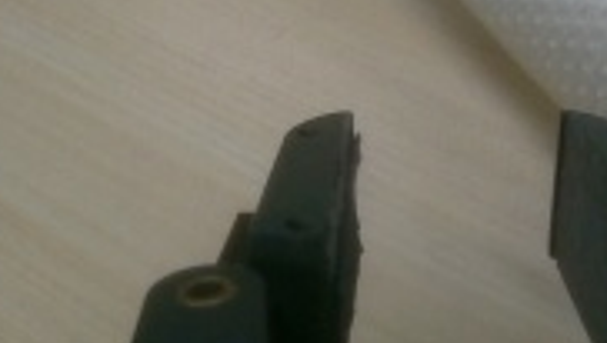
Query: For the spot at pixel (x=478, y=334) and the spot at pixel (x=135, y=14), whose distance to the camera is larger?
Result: spot at pixel (x=135, y=14)
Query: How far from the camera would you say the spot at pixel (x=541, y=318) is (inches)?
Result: 5.3
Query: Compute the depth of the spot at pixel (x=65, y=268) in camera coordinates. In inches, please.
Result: 6.4
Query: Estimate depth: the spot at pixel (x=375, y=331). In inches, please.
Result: 5.7
